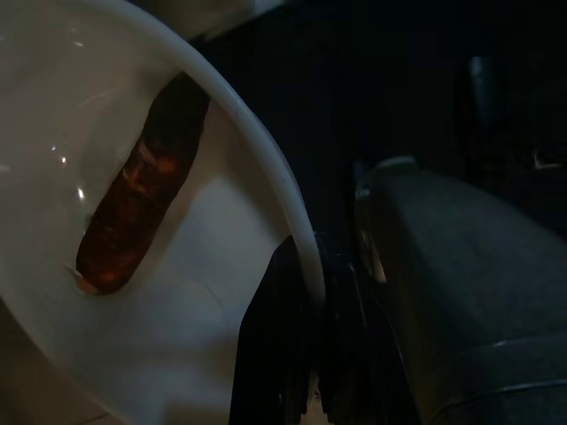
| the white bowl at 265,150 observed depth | 8 centimetres |
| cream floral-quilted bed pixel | not in the image |
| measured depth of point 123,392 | 15 centimetres |
